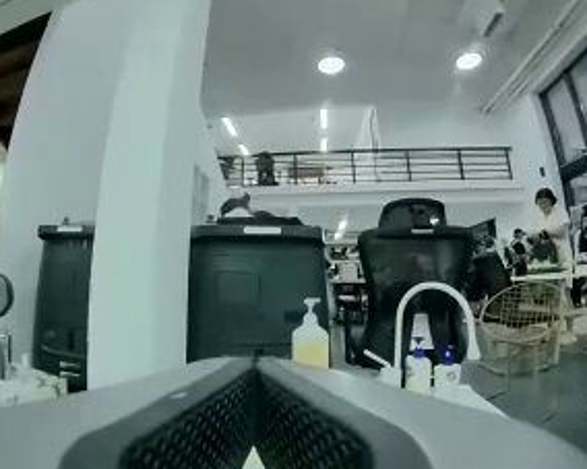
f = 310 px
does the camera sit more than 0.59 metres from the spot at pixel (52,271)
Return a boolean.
true
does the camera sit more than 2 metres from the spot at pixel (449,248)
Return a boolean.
false
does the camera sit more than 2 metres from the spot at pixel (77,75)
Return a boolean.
false
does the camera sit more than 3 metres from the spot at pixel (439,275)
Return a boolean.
false
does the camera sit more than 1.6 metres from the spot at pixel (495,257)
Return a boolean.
true
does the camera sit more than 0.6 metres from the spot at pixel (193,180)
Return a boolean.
true
